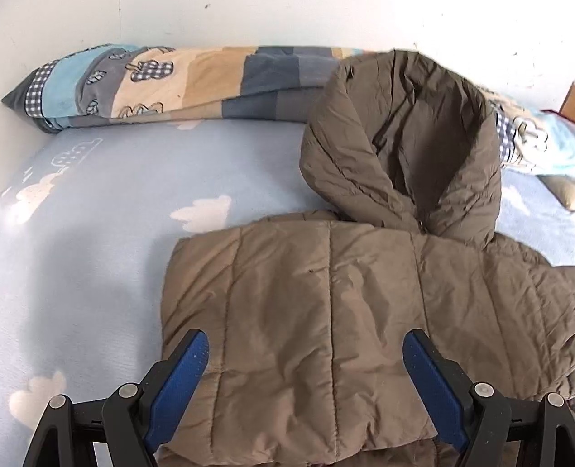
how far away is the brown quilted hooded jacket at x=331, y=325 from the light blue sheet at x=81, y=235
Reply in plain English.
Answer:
~34.1 cm
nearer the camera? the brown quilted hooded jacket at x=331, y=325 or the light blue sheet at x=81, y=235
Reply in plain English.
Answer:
Should be the brown quilted hooded jacket.
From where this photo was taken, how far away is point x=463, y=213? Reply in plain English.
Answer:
28.6 cm.
